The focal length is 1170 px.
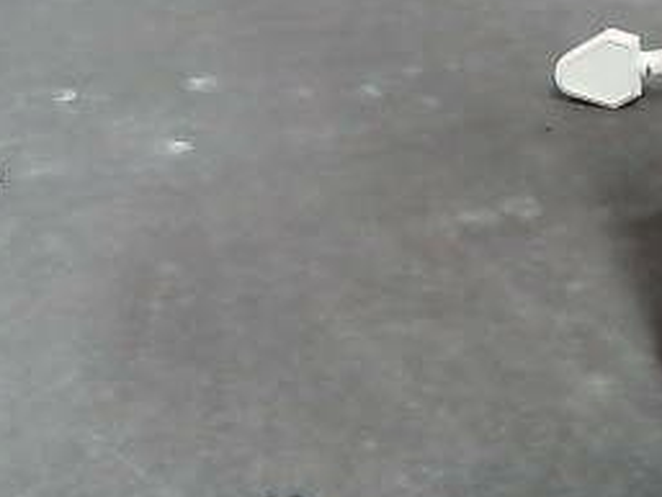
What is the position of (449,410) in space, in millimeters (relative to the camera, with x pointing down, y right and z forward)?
(48, 35, 344)

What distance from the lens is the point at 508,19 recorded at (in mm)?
637

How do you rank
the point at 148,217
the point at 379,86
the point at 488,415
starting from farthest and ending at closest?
the point at 379,86, the point at 148,217, the point at 488,415

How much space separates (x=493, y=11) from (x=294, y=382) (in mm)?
354

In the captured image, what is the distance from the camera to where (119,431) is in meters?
0.336

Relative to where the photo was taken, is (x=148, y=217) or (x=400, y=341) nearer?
(x=400, y=341)

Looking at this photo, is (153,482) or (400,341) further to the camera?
(400,341)

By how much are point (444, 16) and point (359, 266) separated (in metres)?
0.268

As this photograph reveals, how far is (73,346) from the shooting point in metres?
0.374

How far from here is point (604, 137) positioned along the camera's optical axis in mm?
507

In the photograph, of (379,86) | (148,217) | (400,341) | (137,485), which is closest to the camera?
(137,485)

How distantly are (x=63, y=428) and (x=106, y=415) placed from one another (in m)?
0.013

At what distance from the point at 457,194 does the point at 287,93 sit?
12.9 cm

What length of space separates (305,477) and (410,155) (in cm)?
20.9

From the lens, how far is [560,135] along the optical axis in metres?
0.510

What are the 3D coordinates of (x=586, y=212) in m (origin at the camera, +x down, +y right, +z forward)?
(-0.013, 0.096, 0.449)

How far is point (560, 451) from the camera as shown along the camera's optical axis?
32.6 centimetres

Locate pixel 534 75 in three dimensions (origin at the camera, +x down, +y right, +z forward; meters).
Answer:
(-0.082, 0.097, 0.571)

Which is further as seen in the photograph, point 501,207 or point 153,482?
point 501,207

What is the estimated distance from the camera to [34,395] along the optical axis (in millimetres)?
351

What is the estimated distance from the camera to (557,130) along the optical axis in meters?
0.516

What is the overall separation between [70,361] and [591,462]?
16.1 centimetres

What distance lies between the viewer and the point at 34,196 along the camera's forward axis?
1.534ft
